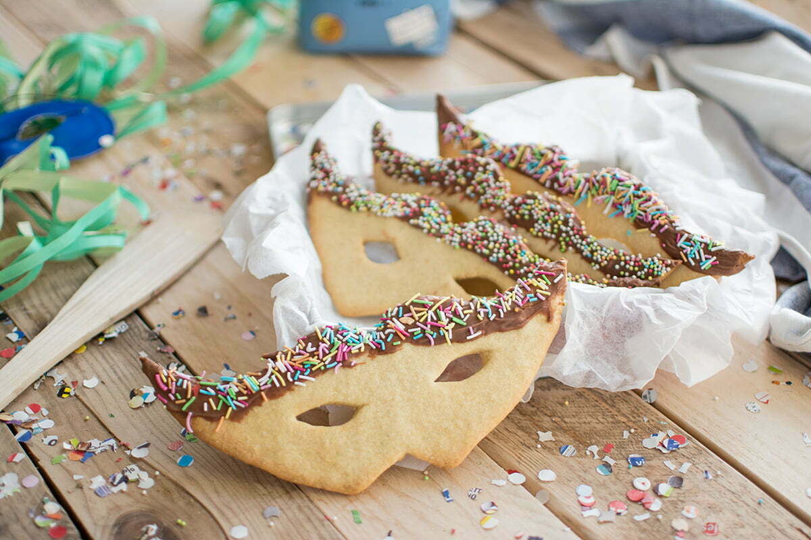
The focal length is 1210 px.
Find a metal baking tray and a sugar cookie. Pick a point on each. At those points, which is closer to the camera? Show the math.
Metal baking tray: at (307, 114), depth ≈ 60.0 cm
Sugar cookie: at (378, 387), depth ≈ 43.4 cm
Comparison: 43.4 < 60.0
Closer to the camera: sugar cookie
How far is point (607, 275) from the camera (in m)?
0.47
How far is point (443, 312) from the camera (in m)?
0.45
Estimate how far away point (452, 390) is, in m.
0.44
